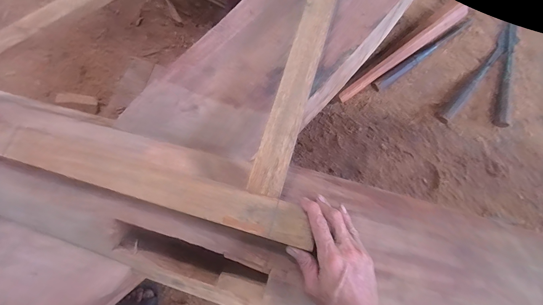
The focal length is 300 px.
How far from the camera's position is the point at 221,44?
543 mm

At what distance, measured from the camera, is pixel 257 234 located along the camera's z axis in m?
0.409

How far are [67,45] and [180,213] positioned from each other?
760 millimetres

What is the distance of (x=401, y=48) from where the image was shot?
2.729ft

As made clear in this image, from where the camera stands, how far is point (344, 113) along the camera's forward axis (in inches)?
33.30

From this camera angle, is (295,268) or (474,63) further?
(474,63)

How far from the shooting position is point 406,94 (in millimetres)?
846

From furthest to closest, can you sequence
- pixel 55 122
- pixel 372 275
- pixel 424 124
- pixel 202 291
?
1. pixel 424 124
2. pixel 55 122
3. pixel 202 291
4. pixel 372 275

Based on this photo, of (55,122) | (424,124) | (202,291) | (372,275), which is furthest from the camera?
(424,124)

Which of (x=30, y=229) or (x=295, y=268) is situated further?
(x=30, y=229)

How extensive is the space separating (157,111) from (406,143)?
2.143ft

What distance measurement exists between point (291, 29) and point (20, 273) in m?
0.603

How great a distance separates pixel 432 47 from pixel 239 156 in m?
0.704

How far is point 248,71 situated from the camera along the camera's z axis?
530 millimetres

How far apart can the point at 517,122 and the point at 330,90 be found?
61.5 centimetres

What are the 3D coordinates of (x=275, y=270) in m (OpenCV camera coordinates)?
(0.006, 0.167, 0.423)

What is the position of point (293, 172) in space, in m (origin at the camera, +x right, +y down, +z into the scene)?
(0.037, 0.034, 0.507)

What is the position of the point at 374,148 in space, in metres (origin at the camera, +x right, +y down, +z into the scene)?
(0.285, -0.011, 0.824)

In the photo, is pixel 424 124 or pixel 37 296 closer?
pixel 37 296

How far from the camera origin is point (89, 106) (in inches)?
32.73

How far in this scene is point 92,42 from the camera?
88.7 cm

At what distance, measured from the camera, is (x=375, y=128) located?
0.835 m

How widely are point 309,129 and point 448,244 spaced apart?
0.481 meters
